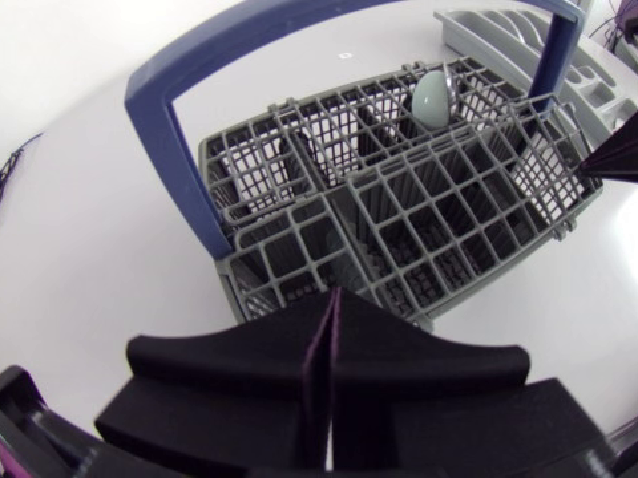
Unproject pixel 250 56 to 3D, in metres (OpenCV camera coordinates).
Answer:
(-0.120, -0.299, 0.425)

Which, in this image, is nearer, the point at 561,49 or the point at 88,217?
the point at 561,49

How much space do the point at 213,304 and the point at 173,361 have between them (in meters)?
0.225

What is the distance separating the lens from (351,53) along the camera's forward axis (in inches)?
15.59

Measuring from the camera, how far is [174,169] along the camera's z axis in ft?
0.276

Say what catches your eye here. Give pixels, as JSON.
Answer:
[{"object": "basket", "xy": [399, 199]}]

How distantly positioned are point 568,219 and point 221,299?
260mm

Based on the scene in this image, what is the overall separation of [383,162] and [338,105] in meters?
0.062

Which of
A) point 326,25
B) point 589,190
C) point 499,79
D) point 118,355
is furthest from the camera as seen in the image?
point 326,25

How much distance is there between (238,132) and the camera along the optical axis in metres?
0.168

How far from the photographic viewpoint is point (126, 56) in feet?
1.508

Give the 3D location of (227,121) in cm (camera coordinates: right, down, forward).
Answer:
(-11.9, -14.7, 35.2)

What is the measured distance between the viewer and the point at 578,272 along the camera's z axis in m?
0.214

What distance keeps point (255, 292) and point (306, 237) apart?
0.034 meters

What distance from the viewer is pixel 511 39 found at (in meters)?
0.321

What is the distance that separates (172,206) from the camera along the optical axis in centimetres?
30.2

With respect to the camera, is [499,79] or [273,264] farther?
[499,79]

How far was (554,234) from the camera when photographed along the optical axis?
119 millimetres
